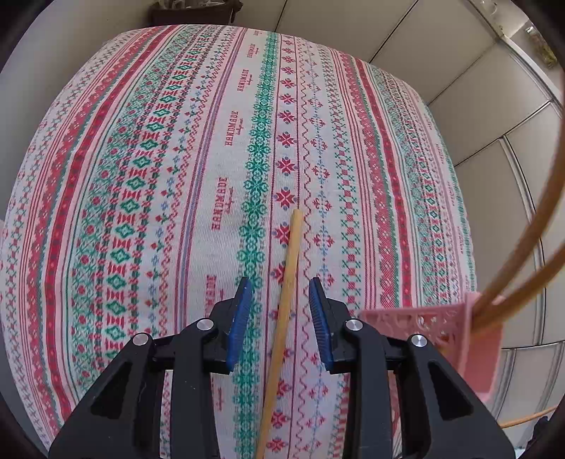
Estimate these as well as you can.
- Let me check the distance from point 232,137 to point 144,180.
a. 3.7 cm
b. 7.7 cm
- b
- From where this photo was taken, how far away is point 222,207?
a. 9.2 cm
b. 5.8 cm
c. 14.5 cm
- c
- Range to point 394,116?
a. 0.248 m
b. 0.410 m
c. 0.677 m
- a
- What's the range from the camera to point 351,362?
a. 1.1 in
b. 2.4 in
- b
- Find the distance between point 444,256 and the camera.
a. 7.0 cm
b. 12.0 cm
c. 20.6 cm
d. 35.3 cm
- c
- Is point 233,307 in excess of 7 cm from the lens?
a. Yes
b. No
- a
